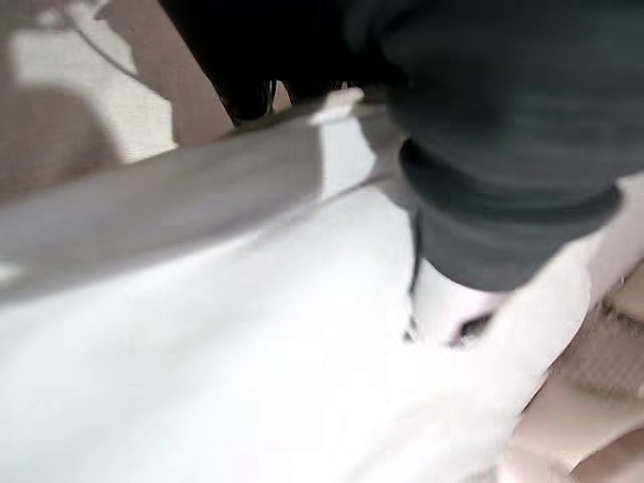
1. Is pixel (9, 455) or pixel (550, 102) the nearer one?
Pixel (550, 102).
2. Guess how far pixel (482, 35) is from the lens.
Approximately 0.077 m.
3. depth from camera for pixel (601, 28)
Approximately 0.066 m.
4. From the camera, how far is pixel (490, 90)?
Approximately 0.084 m.
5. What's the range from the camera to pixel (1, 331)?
Approximately 0.103 m.
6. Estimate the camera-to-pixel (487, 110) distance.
Approximately 0.087 m.
